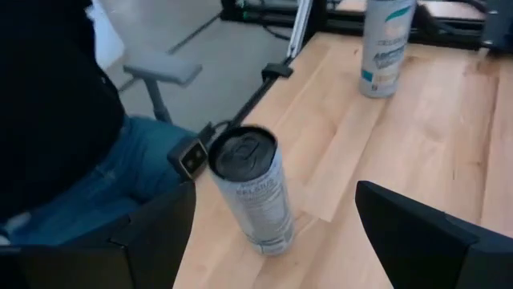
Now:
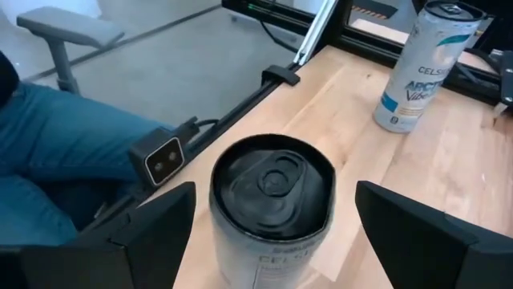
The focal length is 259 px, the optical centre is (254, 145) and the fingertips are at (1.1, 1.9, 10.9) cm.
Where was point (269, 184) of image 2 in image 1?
[239, 154]
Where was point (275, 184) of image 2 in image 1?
[242, 153]
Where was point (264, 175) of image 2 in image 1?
[236, 150]
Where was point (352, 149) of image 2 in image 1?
[341, 121]
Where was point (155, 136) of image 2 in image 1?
[183, 142]
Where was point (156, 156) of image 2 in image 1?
[187, 156]
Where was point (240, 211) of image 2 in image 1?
[225, 170]
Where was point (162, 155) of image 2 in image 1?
[191, 154]
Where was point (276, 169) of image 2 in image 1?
[242, 145]
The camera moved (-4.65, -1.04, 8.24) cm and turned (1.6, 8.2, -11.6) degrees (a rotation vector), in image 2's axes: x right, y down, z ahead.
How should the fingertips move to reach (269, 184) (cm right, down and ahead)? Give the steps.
Match in image 1: (239, 154)
Lens distortion: small
Without the rotation = (239, 154) rotated by (-1.6, -8.2, 11.6) degrees = (199, 154)
Shift in x = 199 − 269 = -70 px
Pixels from centre = 199 − 254 = -55 px
Depth = (focal length × move right − pixels from centre × move ahead) ÷ shift = (259 × (-4.65) − (-55) × 8.24) ÷ (-70) = (-1204.35 − (-453.2)) ÷ (-70) = -751.15 ÷ (-70) = 10.7 cm
Right of the camera = (x − centre x) × depth ÷ focal length = (269 − 254) × 10.7 ÷ 259 = 0.6 cm
Down from the camera = (y − centre y) × depth ÷ focal length = (184 − 145) × 10.7 ÷ 259 = 1.6 cm
From the fingertips = (right, down, depth) − fingertips = (0.6, 1.6, 10.7) − (1.1, 1.9, 10.9) = (-0.5, -0.3, -0.2) cm
Would closing now pinch that exact spot? yes
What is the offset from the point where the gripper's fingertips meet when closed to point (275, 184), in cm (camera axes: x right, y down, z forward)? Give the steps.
Match in image 1: (242, 153)
Lens distortion: small
Without the rotation = (242, 153) rotated by (-1.6, -8.2, 11.6) degrees = (202, 154)
Shift in x = 202 − 275 = -73 px
Pixels from centre = 202 − 254 = -52 px
Depth = (focal length × move right − pixels from centre × move ahead) ÷ shift = (259 × (-4.65) − (-52) × 8.24) ÷ (-73) = (-1204.35 − (-428.48)) ÷ (-73) = -775.87 ÷ (-73) = 10.6 cm
Right of the camera = (x − centre x) × depth ÷ focal length = (275 − 254) × 10.6 ÷ 259 = 0.9 cm
Down from the camera = (y − centre y) × depth ÷ focal length = (184 − 145) × 10.6 ÷ 259 = 1.6 cm
From the fingertips = (right, down, depth) − fingertips = (0.9, 1.6, 10.6) − (1.1, 1.9, 10.9) = (-0.2, -0.3, -0.3) cm
Would closing now pinch that exact spot? yes
